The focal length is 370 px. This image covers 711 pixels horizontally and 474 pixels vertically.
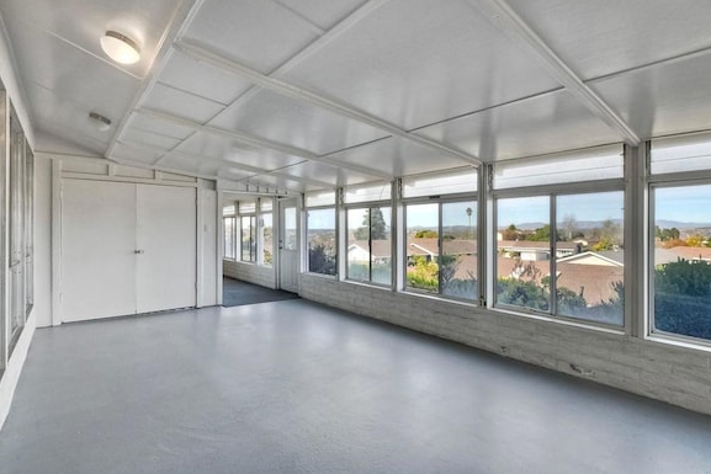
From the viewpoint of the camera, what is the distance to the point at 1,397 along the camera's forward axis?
2883 millimetres

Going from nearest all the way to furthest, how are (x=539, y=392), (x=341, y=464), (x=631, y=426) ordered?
(x=341, y=464) → (x=631, y=426) → (x=539, y=392)

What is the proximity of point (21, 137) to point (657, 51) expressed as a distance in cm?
586

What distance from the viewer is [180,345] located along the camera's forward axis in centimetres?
495

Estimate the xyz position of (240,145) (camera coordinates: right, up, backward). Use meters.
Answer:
(-1.47, 1.18, -4.88)

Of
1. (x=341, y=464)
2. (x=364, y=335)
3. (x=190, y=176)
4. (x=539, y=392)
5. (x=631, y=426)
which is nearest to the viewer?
(x=341, y=464)

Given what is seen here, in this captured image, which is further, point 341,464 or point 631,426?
point 631,426

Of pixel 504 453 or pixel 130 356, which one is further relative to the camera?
pixel 130 356

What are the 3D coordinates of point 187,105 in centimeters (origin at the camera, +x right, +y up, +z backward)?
(-160, 127, -364)

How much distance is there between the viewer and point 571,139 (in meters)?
3.58

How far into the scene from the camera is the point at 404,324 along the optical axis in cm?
583

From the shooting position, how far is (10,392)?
3272 millimetres

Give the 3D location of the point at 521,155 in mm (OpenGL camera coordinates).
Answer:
(1957, 956, -4290)

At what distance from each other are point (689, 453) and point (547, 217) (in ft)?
8.10

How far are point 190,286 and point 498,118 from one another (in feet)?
20.7

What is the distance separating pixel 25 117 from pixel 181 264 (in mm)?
3306

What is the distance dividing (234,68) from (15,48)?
1.97m

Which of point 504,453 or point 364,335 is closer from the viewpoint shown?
point 504,453

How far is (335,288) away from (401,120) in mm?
4524

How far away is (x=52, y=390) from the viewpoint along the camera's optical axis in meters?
3.58

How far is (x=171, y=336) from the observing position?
5.35 metres

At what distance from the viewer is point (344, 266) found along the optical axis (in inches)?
291

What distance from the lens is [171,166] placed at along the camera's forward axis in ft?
22.1
